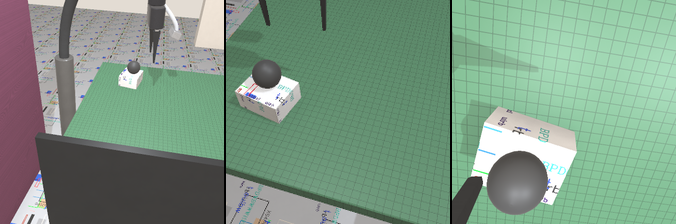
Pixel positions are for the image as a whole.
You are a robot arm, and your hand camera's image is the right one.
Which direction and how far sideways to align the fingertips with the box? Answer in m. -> 0.041 meters to the left
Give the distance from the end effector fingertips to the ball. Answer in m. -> ~0.076 meters
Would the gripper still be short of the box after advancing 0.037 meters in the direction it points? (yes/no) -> Yes
